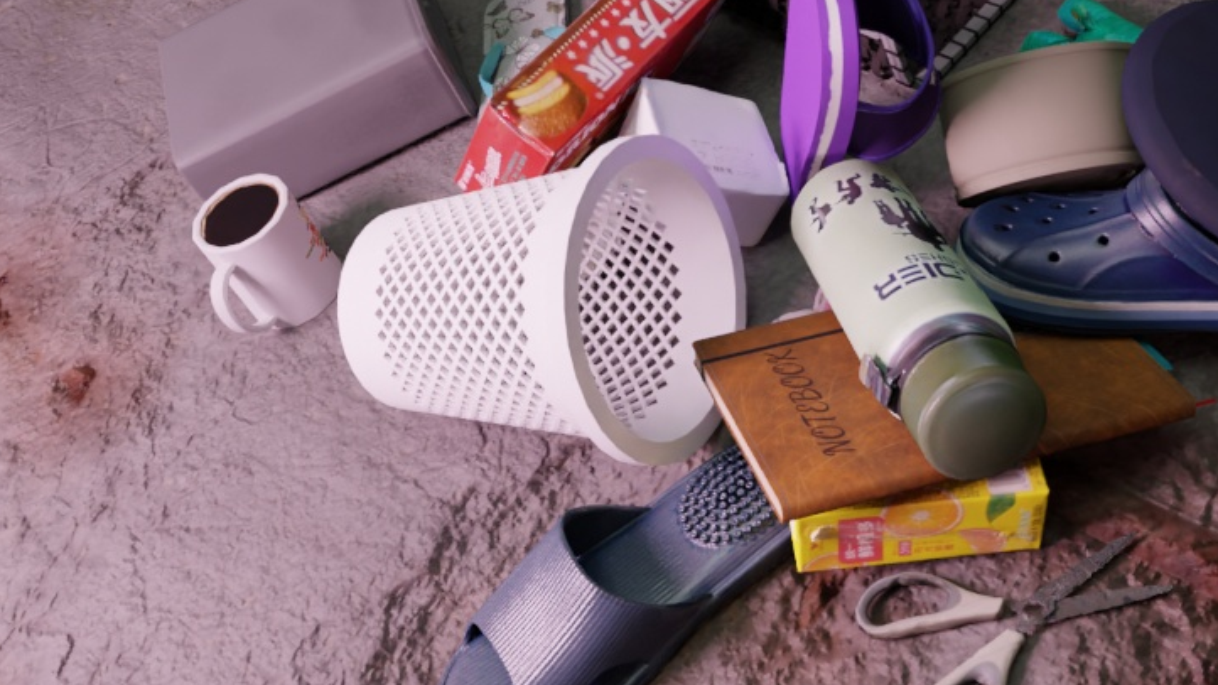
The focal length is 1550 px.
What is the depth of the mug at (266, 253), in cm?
112.4
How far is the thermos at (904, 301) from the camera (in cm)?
84.2
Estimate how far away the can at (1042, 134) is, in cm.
94.6
